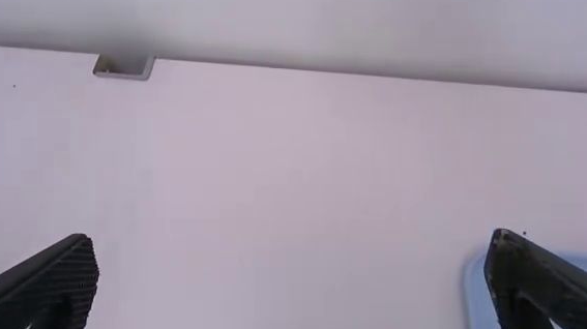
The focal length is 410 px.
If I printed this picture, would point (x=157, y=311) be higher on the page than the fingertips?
no
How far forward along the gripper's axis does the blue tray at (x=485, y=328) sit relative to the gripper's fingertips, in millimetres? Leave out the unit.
137
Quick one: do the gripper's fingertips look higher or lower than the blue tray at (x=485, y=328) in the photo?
higher
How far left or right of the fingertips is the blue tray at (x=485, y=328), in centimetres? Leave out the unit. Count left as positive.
-15.3
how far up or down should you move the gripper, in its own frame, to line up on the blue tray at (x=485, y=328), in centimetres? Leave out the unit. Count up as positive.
-22.1
